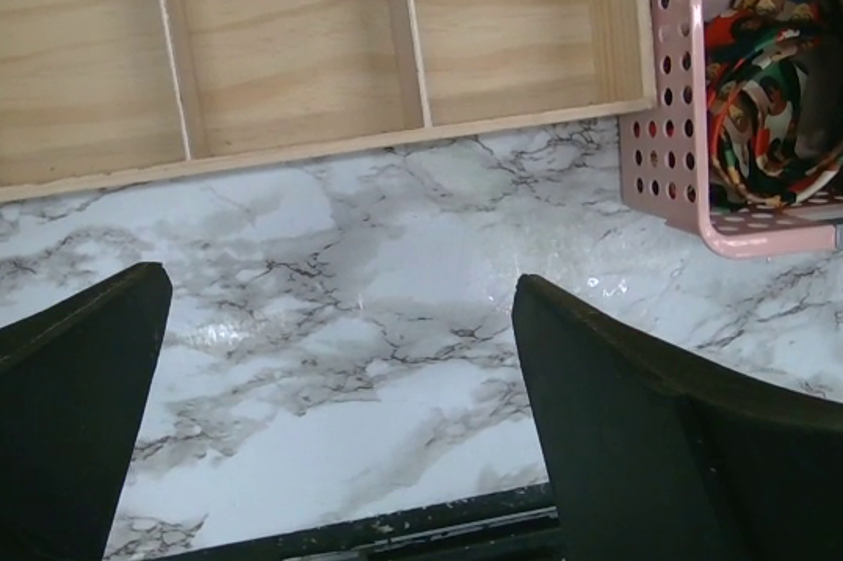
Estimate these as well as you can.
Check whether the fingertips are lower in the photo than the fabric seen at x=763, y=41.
yes
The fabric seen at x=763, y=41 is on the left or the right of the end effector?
right
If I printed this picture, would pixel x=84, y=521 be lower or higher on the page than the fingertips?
lower
